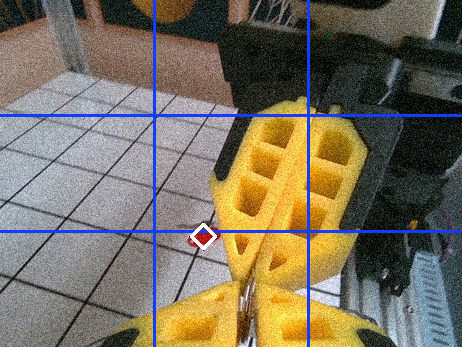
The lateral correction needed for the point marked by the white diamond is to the left.
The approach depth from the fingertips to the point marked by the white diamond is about 28.7 centimeters.
